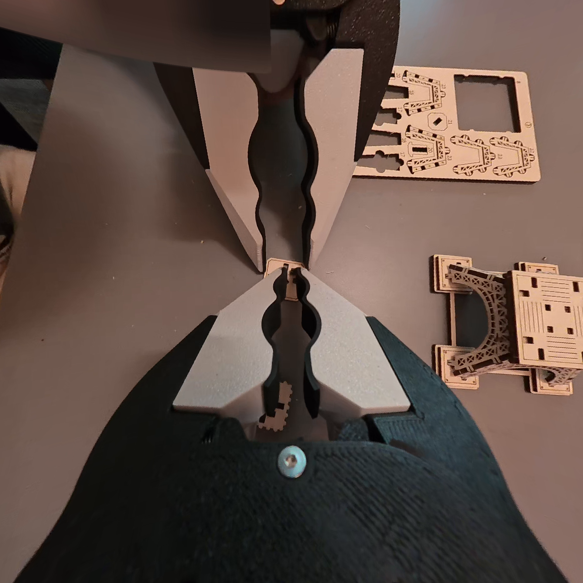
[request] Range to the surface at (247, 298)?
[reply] 10.4 cm
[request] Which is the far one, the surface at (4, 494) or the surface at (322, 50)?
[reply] the surface at (4, 494)
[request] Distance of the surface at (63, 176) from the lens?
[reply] 16.3 cm
